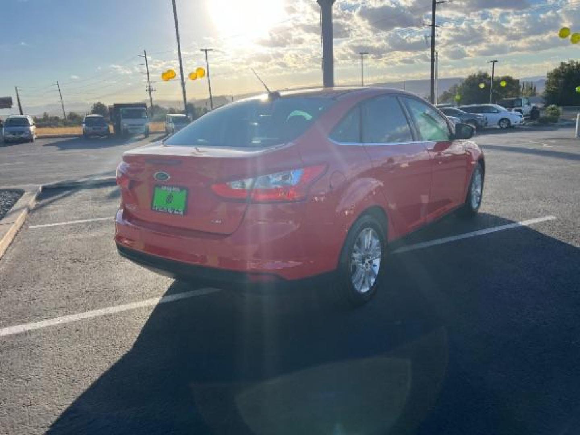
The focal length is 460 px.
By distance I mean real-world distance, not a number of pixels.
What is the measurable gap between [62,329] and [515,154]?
1309 centimetres

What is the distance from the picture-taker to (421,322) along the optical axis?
3.39 metres

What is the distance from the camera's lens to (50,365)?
2.98 metres

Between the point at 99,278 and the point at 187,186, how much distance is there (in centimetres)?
199

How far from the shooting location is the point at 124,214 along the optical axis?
143 inches

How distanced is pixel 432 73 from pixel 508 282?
1294 inches

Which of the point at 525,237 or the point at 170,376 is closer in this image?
the point at 170,376

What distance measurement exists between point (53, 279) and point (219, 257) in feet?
7.88

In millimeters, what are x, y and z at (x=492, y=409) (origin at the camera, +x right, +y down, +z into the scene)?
(1062, 1007, 2424)

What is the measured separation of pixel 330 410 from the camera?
2.46 m

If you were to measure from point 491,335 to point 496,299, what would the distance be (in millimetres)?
632

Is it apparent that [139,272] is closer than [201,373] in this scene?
No

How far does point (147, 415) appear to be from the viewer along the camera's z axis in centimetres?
246

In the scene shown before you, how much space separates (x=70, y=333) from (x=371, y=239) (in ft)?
7.86

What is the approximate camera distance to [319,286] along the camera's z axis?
3.18 meters

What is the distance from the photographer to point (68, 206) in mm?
7859

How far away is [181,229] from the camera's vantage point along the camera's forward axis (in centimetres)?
315

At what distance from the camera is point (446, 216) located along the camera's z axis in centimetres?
519

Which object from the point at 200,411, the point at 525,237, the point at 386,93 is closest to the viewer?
the point at 200,411

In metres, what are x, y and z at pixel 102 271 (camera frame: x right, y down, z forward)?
(-1.89, 0.54, 4.68)

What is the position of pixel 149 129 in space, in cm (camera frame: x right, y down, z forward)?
(-951, -594, 3138)

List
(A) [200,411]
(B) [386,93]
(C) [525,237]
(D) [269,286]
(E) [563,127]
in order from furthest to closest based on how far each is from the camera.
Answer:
(E) [563,127] → (C) [525,237] → (B) [386,93] → (D) [269,286] → (A) [200,411]

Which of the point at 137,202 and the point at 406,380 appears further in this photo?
the point at 137,202
